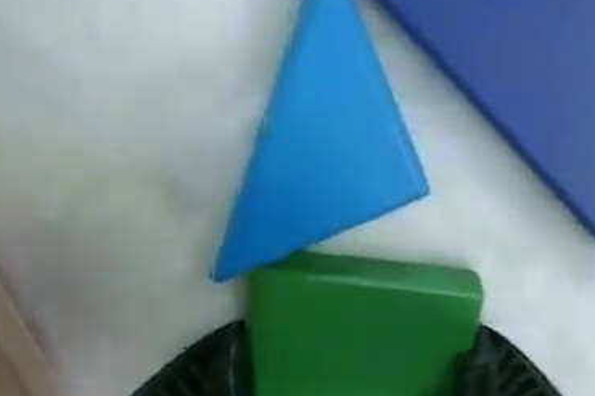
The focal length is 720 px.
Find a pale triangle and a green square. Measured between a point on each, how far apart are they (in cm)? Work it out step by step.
Pale triangle: pixel (325, 161), depth: about 9.4 cm
Green square: pixel (359, 346), depth: about 11.0 cm
Difference across the image: about 2.6 cm
Depth difference = 11.0 - 9.4 = 1.6 cm
Total distance = sqrt(difference across the image^2 + depth difference^2) = sqrt(2.6^2 + 1.6^2) = 3.1 cm
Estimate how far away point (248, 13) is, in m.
0.092
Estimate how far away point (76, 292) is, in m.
0.111
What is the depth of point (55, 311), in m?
0.113
